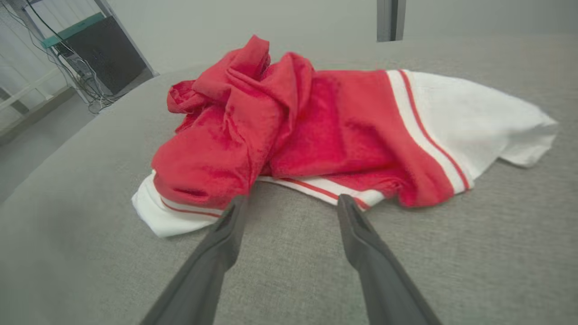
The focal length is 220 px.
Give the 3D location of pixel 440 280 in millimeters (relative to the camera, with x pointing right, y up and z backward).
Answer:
(81, -54, -116)

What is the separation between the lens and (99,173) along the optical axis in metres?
0.289

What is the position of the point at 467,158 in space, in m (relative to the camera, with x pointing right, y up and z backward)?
(0.118, 0.014, -0.143)

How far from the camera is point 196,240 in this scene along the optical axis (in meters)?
0.177

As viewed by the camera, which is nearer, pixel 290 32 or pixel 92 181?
pixel 92 181

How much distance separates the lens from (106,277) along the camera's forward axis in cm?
18.5

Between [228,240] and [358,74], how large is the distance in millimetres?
163

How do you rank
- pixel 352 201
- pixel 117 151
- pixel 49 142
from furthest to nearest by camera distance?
pixel 49 142 > pixel 117 151 > pixel 352 201

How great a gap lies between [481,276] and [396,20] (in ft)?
2.194

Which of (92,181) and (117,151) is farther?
(117,151)

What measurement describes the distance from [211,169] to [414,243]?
0.130 meters

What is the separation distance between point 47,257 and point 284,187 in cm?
27.6

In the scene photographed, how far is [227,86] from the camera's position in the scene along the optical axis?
166 millimetres

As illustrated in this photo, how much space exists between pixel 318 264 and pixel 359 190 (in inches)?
2.12

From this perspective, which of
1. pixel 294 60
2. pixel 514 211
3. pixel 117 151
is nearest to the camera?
pixel 514 211

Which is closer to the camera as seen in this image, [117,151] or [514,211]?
[514,211]

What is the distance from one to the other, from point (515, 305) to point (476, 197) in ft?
0.199

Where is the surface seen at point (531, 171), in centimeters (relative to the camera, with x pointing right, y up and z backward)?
(15.5, 0.5, -13.4)

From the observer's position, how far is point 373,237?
3.05 inches

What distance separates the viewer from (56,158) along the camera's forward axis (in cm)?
37.4

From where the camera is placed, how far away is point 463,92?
0.489 ft

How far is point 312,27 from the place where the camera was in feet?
2.112

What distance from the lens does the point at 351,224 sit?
0.084 metres
